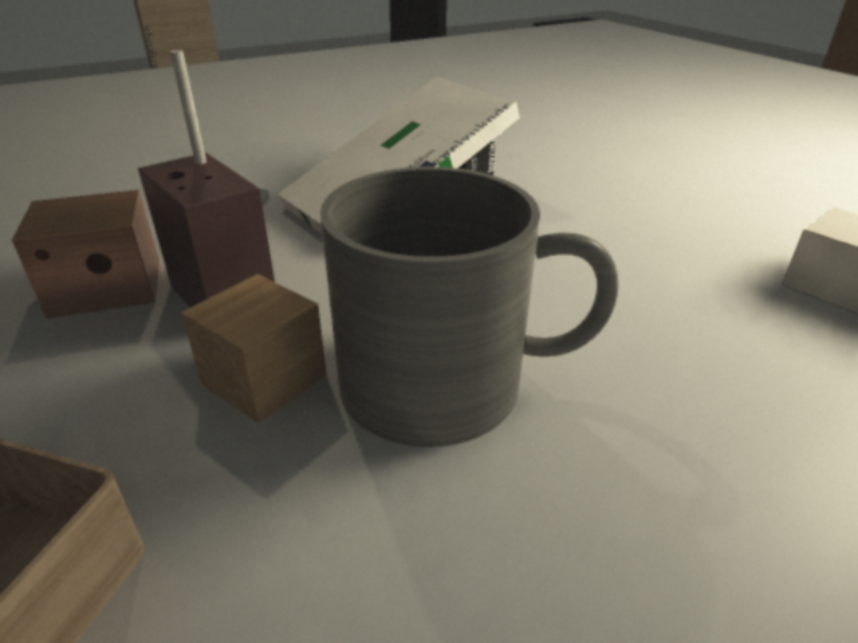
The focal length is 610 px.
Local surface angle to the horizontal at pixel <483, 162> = 90°
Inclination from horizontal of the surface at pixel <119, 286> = 90°
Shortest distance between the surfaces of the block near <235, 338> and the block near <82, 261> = 3.4 in
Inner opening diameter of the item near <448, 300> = 3.4 in
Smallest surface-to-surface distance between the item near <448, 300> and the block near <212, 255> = 2.5 in
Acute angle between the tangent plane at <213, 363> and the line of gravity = 0°
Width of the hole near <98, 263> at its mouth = 0.5 in
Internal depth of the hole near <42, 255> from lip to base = 0.2 in
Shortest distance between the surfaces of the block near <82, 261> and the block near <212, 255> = 0.3 in
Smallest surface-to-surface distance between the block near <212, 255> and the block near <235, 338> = 1.0 in
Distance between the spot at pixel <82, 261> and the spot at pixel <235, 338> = 5.6 in
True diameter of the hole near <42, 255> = 0.3 in
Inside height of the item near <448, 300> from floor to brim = 3.7 in
